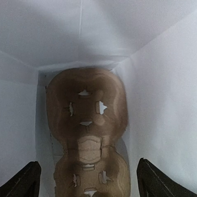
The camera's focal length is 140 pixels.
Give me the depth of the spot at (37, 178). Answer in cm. Approx. 8.9 cm.
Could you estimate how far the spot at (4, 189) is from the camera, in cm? Approx. 5.1 cm.
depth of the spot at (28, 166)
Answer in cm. Approx. 8.0 cm.
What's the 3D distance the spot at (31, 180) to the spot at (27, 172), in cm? Approx. 1.0 cm.
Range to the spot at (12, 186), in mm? Approx. 56 mm.
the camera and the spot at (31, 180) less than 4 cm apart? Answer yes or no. No.
